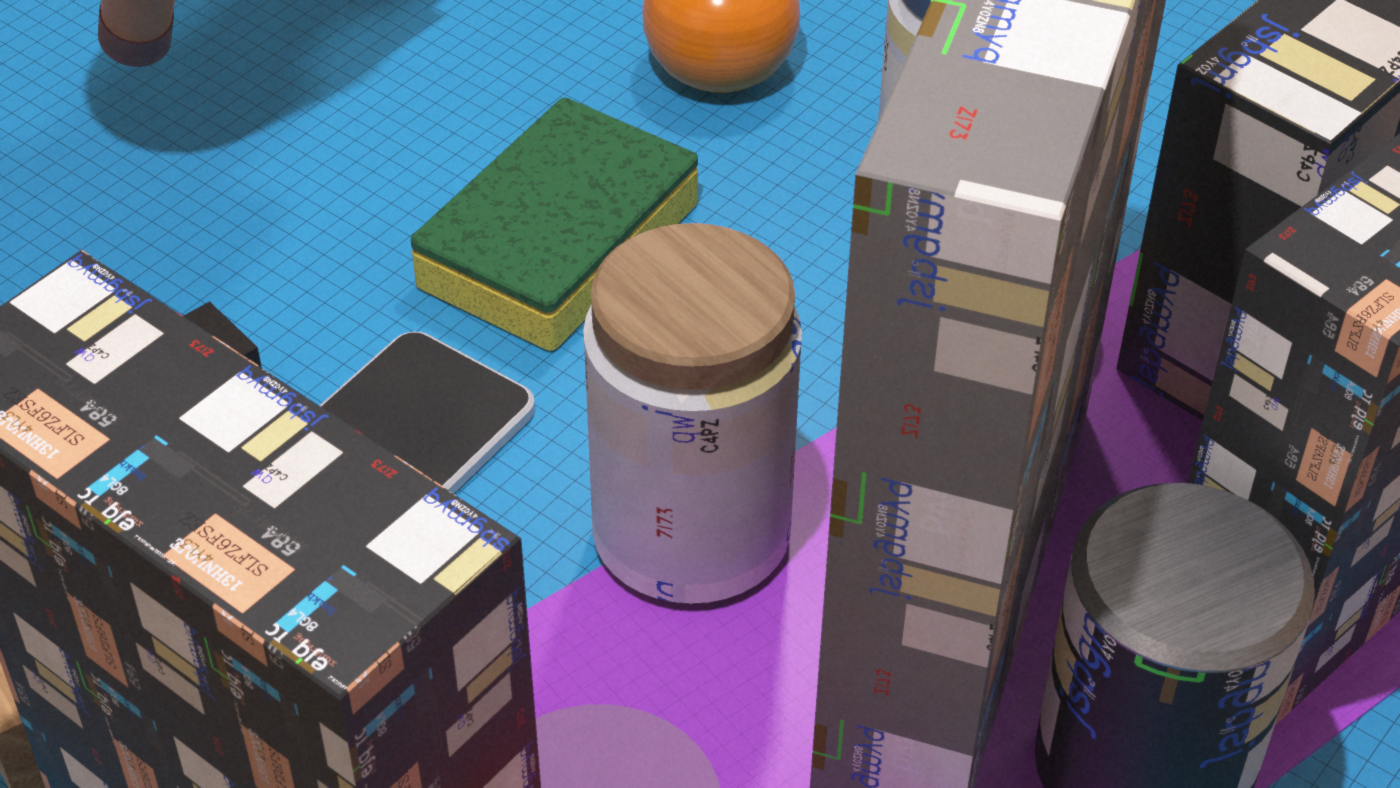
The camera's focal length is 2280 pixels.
[request] What depth does the camera see the jar at (692, 411) at? A rough figure will do. Don't use digits.
[reply] seven hundred forty-four millimetres
[request] What depth does the camera see the box at (1250, 167) at? A rough figure will do. Don't use digits.
[reply] seven hundred ninety-eight millimetres
[request] What depth does the camera see the can at (1172, 642) at? A rough figure will do. Don't use digits.
[reply] six hundred seventy-eight millimetres
